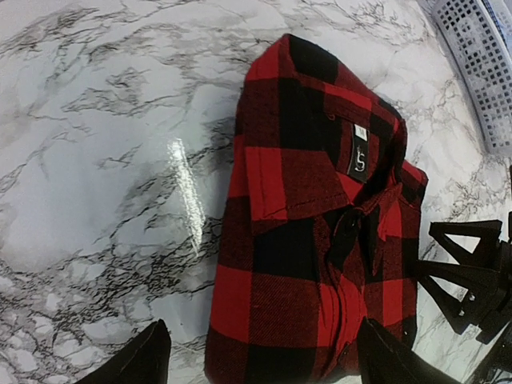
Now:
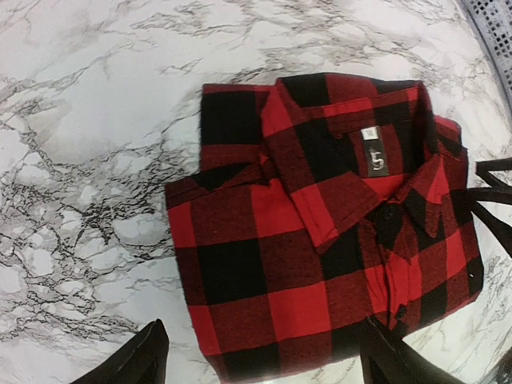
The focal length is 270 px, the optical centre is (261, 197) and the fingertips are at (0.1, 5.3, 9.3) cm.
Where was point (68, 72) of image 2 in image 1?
[6, 170]
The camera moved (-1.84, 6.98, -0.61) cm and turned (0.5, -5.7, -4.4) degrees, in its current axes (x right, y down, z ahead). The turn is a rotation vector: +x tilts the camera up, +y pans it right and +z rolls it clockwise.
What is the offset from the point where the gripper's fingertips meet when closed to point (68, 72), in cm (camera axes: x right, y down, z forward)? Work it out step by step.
Match in image 1: (6, 170)
Lens distortion: too large to triangulate
Estimated depth ~ 16.8 cm
Right of the camera ~ -16.0 cm
Down from the camera ~ -10.4 cm
From the fingertips = (right, down, depth) - fingertips = (-16.0, -10.4, 16.8) - (0.1, 5.3, 9.3) = (-16.1, -15.7, 7.5) cm
Would closing now pinch that exact spot? no
